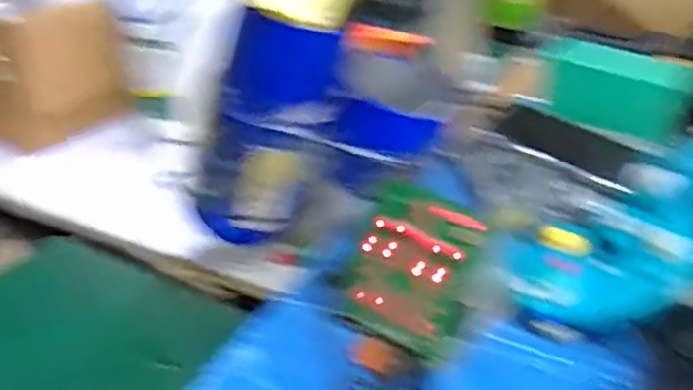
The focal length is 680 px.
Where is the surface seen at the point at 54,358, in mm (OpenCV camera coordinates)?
(-229, 129, 537)

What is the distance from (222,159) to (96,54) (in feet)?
1.161

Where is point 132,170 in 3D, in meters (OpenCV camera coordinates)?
(-0.257, -0.029, 0.822)

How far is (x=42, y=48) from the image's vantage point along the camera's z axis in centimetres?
76.5

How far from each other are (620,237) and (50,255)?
1.630ft

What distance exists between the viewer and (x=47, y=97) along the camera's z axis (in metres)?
0.790

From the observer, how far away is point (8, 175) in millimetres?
794

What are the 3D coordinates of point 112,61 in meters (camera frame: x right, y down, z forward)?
(-0.267, -0.152, 0.781)

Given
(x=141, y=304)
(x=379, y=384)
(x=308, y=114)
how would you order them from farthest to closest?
(x=141, y=304)
(x=308, y=114)
(x=379, y=384)

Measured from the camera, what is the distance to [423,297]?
1.471 ft

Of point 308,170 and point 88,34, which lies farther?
point 88,34

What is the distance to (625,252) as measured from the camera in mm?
484

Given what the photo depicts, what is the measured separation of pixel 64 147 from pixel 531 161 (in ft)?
1.761

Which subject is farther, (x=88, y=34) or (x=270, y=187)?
(x=88, y=34)

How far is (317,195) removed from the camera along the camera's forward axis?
0.533m

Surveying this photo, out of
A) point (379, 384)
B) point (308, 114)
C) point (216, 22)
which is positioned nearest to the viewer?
point (379, 384)

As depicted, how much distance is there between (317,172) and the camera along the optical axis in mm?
521

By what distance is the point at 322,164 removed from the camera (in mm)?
517

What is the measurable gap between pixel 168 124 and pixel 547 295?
513 mm

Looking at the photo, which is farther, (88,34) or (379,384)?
(88,34)

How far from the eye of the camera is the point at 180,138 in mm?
823

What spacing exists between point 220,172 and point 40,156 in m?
0.390

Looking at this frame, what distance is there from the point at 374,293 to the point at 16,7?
0.607 meters
